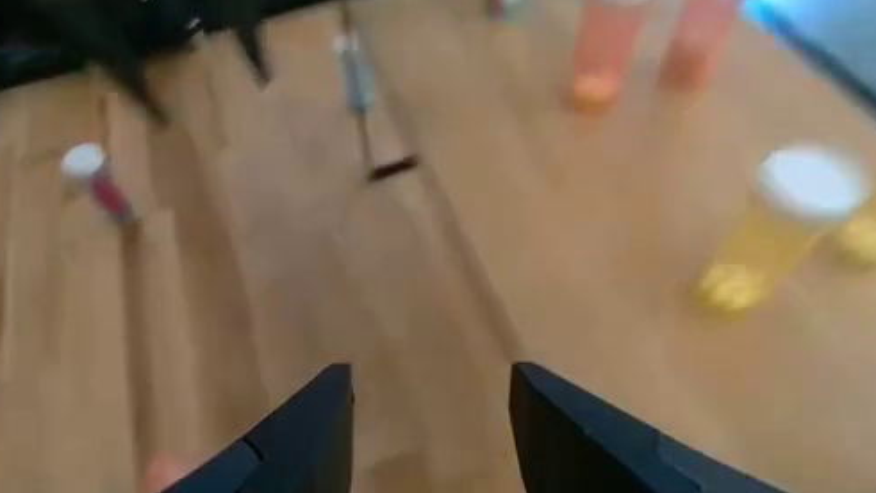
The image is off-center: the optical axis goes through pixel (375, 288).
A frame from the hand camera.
(1) Using camera axes x right, y down, z forward, what displacement in meters would take the gripper's fingertips to the pink bottle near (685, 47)?
Solution: (0.129, -0.129, 0.157)
